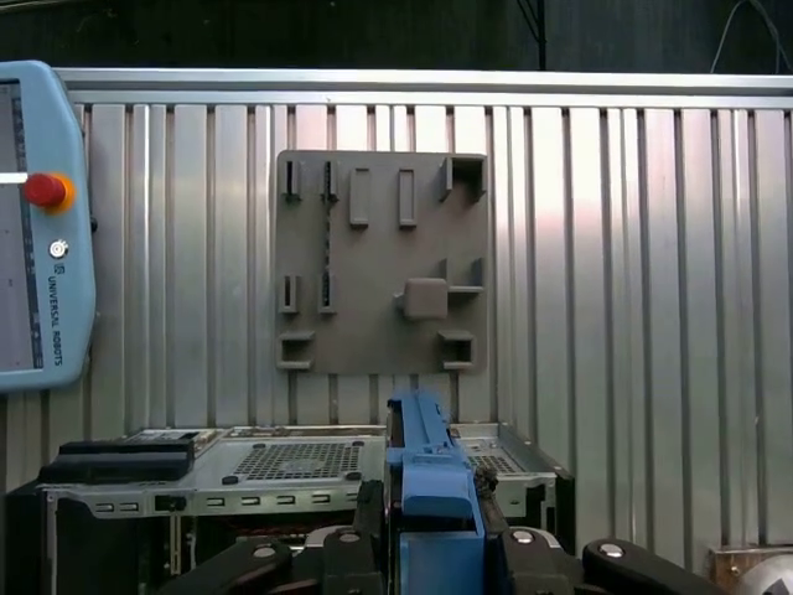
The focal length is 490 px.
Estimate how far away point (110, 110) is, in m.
0.476
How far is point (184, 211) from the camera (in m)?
0.477
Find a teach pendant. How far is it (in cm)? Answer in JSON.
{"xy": [39, 237], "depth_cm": 43.2}
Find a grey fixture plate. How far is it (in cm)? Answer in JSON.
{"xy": [378, 260], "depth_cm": 47.6}
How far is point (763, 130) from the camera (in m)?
0.507
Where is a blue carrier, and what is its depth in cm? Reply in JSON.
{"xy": [428, 470], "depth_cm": 13.1}
